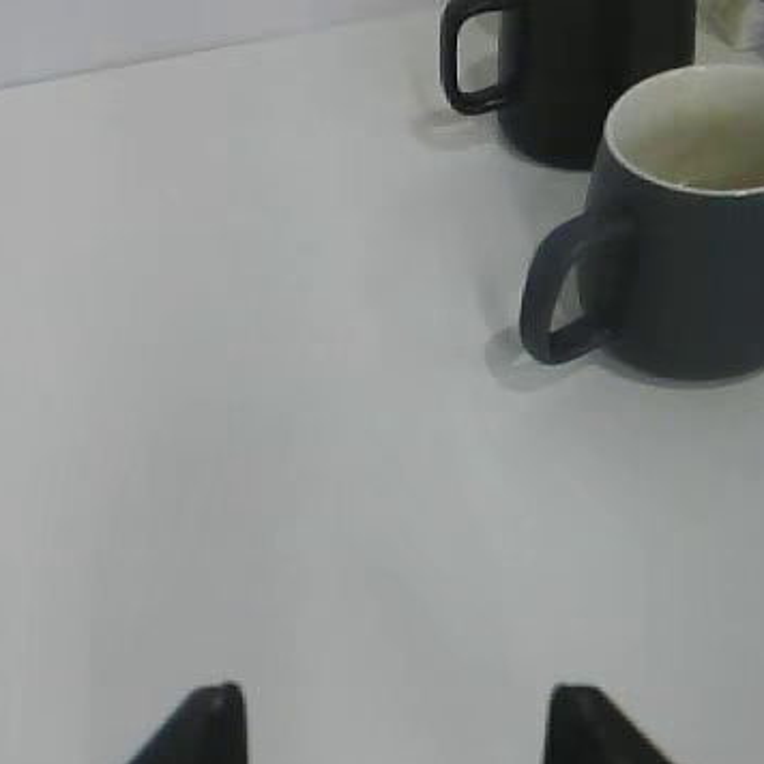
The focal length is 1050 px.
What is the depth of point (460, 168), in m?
0.501
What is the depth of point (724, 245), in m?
0.342
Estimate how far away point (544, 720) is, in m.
0.308
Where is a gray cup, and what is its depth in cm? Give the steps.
Pixel: (700, 247)
Opposite edges: (668, 377), (703, 68)
Size in pixels = √((703 − 668)² + (377 − 68)²) = 311 px
Real size ≈ 10.9 cm
Depth = focal length × real size ÷ size in pixels = 1050 × 10.9 ÷ 311 = 36.8 cm
